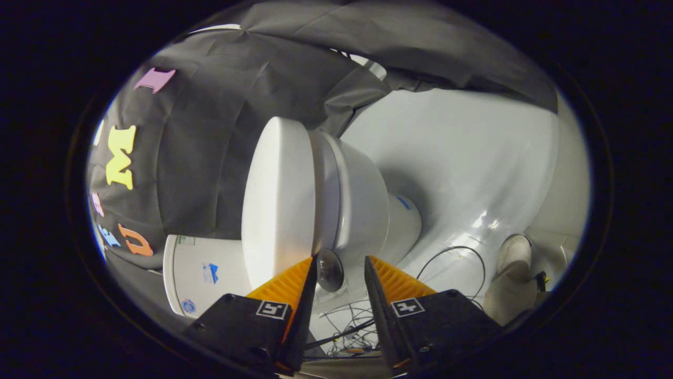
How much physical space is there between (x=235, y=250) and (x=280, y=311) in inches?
21.41

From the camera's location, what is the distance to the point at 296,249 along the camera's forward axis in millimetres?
145

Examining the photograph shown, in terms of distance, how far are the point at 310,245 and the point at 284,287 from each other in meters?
0.060

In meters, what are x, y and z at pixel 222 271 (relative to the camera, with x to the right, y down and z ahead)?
(-0.361, 0.279, 0.359)

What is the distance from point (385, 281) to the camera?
10.2cm

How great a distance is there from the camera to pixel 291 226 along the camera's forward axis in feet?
0.470

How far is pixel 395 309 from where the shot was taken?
64 millimetres

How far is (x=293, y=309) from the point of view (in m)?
0.069

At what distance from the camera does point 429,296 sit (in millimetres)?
69

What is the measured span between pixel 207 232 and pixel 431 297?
127.6cm

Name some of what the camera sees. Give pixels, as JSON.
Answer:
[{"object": "floor", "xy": [473, 168]}, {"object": "dark round knob", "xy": [329, 269]}, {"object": "white toilet", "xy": [336, 200]}]

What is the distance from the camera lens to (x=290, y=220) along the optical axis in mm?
144

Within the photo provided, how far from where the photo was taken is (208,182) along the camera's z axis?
714mm

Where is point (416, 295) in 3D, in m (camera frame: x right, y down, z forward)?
(0.047, 0.075, 0.078)

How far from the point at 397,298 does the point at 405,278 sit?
0.026 metres
